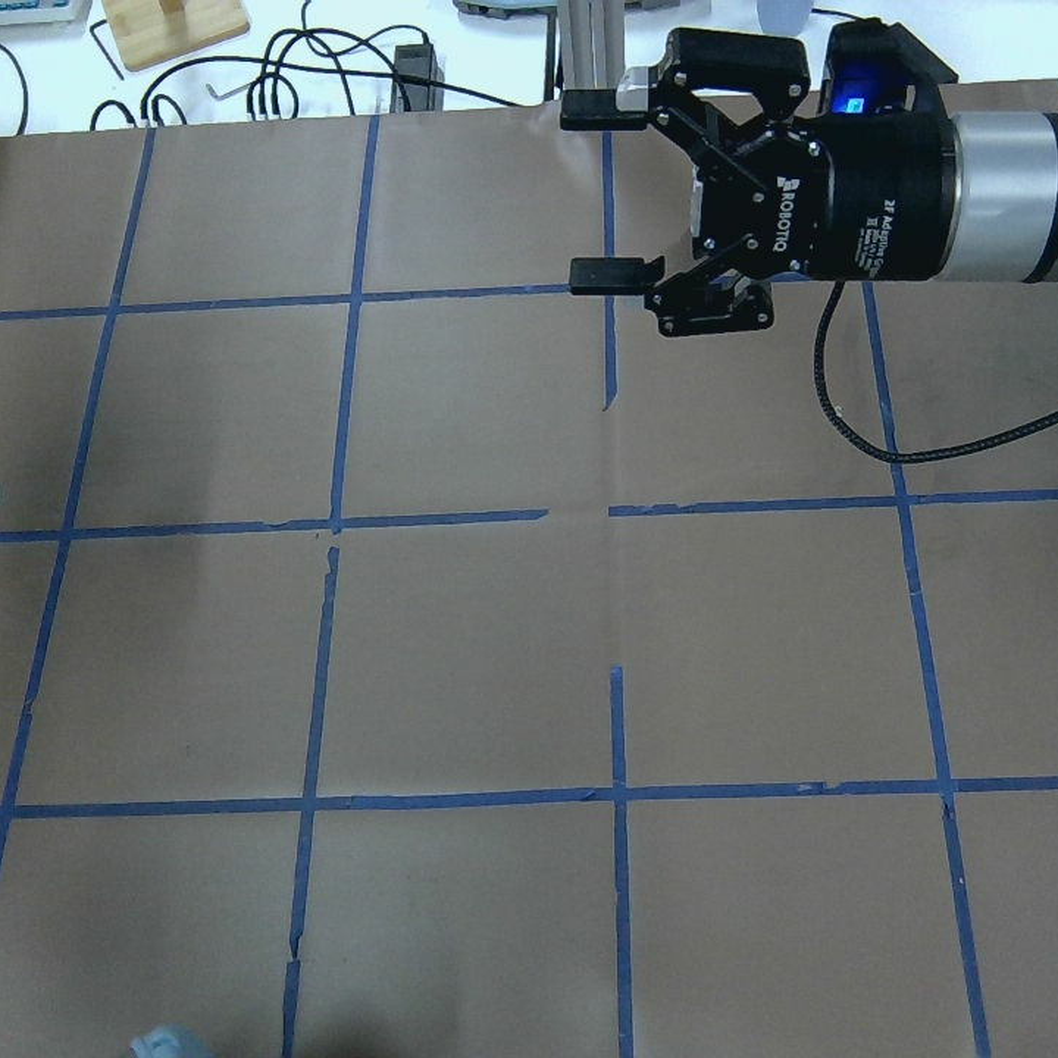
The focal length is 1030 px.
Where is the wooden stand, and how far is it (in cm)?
(144, 33), 126.0 cm
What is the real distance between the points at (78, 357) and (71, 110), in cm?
42.5
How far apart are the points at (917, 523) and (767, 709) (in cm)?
20.9
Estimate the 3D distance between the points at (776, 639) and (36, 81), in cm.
112.6
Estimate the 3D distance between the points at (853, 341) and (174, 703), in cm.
66.7
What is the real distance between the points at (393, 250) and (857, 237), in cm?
65.7
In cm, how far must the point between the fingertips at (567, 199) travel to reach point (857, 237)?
13.5
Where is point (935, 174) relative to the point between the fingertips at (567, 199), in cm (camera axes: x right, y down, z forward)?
15.9, 0.3, -4.4
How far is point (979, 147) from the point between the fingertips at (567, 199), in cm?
18.3
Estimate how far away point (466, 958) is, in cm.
74.2
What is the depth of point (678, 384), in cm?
93.9
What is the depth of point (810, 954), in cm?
73.5
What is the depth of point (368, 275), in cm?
100.0
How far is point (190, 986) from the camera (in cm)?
74.6
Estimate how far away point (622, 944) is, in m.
0.739
